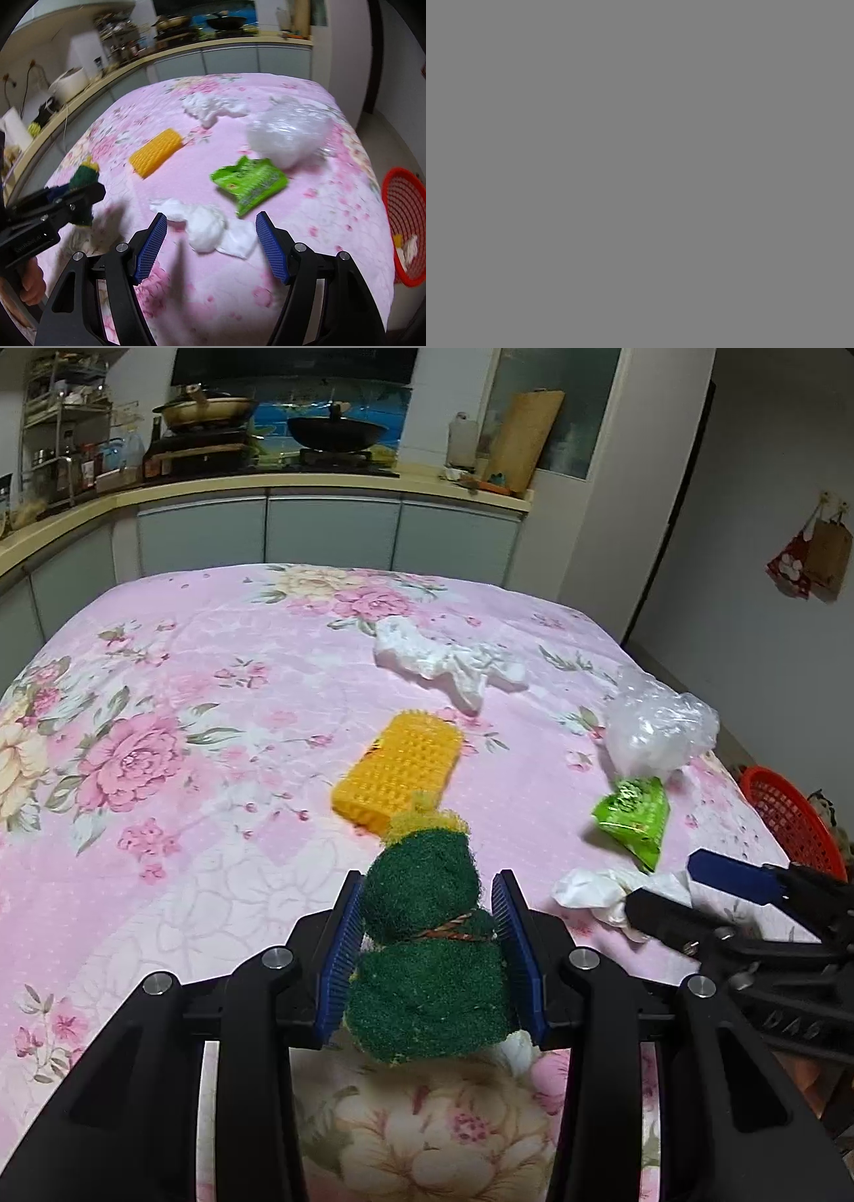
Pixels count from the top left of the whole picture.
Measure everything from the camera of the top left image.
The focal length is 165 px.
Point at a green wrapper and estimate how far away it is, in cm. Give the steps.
Pixel: (250, 184)
Edges: (229, 193), (273, 164)
Size in pixels = √((273 − 229)² + (193 − 164)²) = 53 px
Physical size ≈ 4.9 cm
Depth = focal length × physical size / size in pixels = 165 × 4.9 / 53 = 15.3 cm
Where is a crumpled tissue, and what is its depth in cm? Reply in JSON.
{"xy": [205, 229], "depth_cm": 12.3}
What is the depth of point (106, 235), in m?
0.15
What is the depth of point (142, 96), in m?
0.41
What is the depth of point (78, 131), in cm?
51.9
